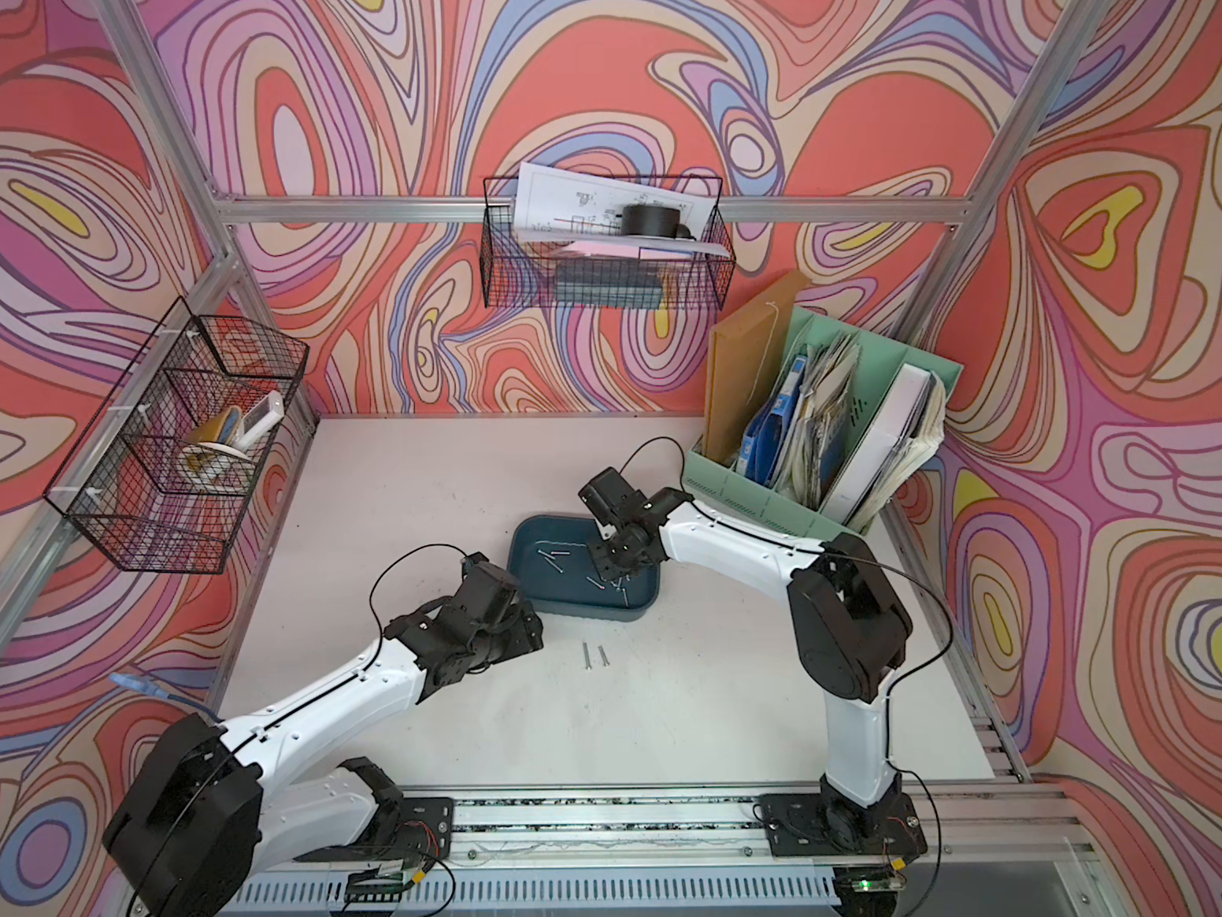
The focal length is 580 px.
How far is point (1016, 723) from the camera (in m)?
0.856
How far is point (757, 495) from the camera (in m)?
1.014
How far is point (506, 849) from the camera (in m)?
0.736
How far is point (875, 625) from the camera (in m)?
0.531
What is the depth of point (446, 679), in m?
0.606
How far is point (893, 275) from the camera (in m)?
1.021
